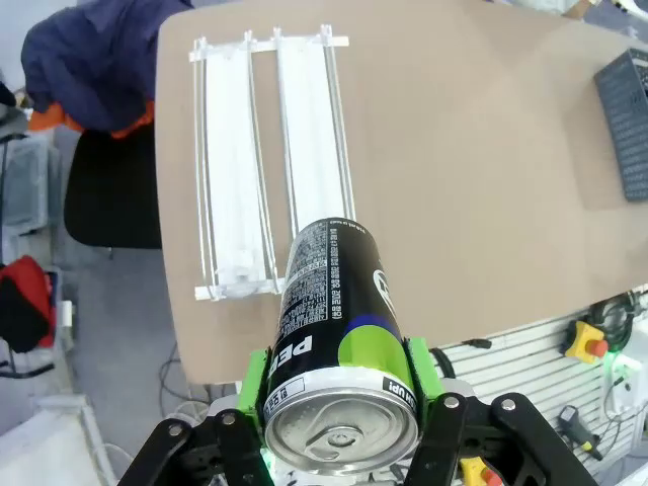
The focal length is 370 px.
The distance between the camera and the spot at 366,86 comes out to fifty-two centimetres.
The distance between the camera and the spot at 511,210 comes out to fifty-three centimetres.
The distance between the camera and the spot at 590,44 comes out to fifty-six centimetres.
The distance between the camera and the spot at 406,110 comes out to fifty-two centimetres.
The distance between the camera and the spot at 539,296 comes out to fifty-three centimetres.
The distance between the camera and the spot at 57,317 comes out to one hundred eighteen centimetres.
